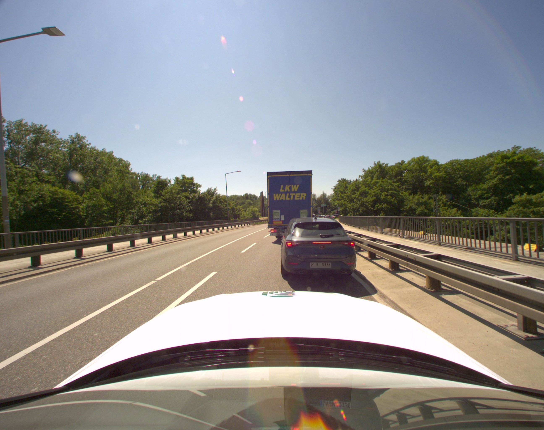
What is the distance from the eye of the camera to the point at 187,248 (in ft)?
32.3

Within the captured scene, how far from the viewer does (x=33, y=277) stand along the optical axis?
17.8 feet

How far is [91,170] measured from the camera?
54.4 metres

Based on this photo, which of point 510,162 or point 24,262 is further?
point 510,162

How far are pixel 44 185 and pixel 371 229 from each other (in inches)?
1712

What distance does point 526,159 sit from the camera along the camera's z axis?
44.6m

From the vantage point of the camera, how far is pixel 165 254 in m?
8.38

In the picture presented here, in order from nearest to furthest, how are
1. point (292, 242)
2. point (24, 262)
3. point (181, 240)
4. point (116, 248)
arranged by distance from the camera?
point (292, 242) → point (24, 262) → point (116, 248) → point (181, 240)

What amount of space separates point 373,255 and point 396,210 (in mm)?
48750

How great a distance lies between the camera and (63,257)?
768 centimetres

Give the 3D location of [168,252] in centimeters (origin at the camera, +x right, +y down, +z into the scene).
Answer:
(-469, 165, 893)

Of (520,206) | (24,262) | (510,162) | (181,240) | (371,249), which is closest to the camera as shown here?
(371,249)

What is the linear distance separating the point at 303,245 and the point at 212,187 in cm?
3393

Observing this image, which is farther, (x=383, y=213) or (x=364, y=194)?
(x=364, y=194)

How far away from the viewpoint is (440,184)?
52.0 m

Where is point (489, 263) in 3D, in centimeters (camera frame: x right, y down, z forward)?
(491, 113, 468)

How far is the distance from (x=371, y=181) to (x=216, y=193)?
37.2 m

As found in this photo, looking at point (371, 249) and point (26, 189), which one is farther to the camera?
point (26, 189)

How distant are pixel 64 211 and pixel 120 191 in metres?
10.4

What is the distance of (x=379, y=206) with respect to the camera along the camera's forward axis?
41.3 meters

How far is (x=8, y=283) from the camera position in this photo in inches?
195

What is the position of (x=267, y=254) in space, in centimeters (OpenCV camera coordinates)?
(-33, 156, 781)

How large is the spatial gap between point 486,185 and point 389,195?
24.0 meters
